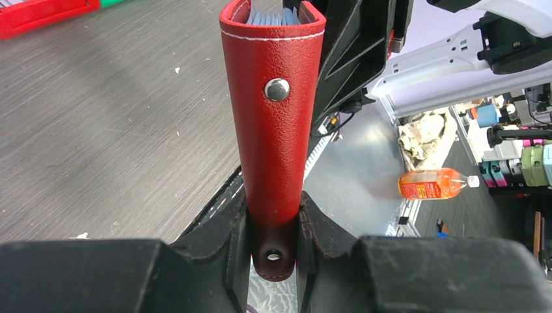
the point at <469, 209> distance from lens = 388.4 cm.
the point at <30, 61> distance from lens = 34.1 cm.
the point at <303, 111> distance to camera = 8.3 cm.
